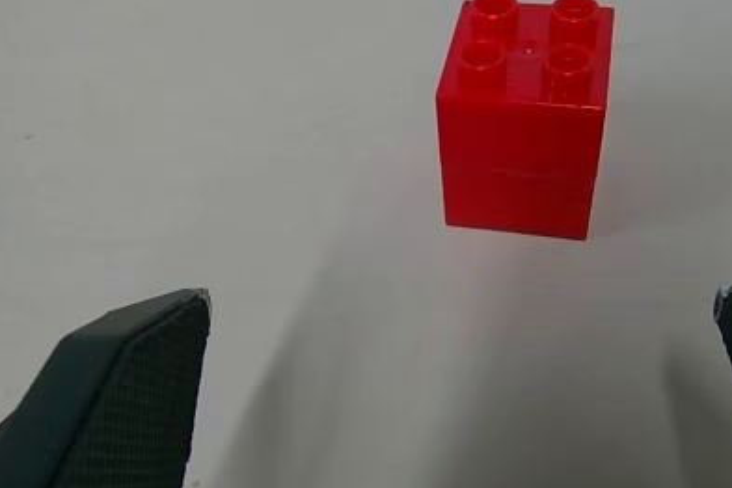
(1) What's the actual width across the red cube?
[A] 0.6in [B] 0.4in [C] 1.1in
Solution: C
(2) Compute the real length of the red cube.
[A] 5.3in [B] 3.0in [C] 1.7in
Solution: C
